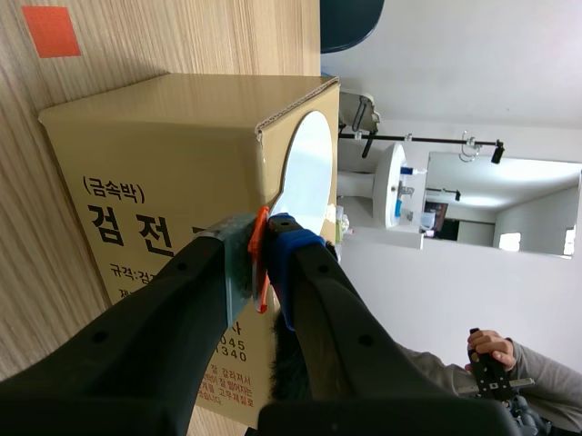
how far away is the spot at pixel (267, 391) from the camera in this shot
Roughly 17.2 cm.
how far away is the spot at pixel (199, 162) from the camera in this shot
Roughly 12.2 cm.
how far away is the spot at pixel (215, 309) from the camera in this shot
Roughly 8.8 cm.
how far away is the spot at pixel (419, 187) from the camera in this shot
Roughly 237.2 cm.
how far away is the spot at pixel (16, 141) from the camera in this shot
Roughly 14.0 cm.
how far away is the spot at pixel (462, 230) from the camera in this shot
Roughly 277.9 cm.
